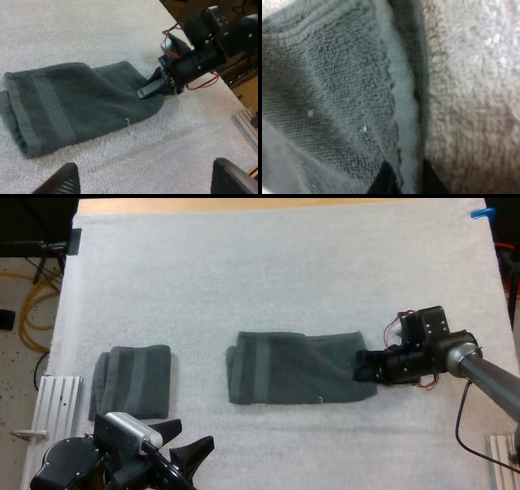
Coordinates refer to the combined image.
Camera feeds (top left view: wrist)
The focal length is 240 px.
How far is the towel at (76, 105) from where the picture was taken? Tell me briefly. Close to 15.8 inches.
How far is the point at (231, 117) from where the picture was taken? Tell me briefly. Close to 22.4 inches.
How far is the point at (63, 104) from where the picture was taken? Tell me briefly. Close to 15.3 inches.
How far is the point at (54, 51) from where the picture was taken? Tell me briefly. Close to 18.4 inches.
